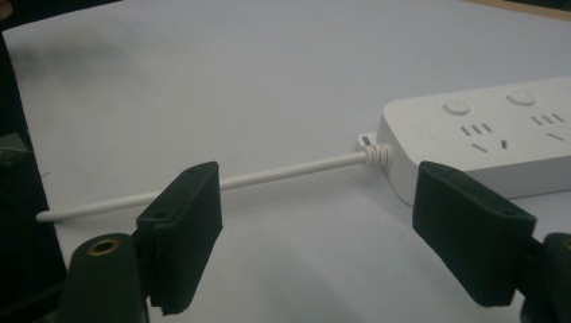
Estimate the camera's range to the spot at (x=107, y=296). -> Depth: 50 millimeters.
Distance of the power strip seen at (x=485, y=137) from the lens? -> The power strip seen at (x=485, y=137) sits about 152 millimeters away.
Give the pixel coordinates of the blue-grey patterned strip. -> I don't see a blue-grey patterned strip.
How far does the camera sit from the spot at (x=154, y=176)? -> 198 millimeters or so.
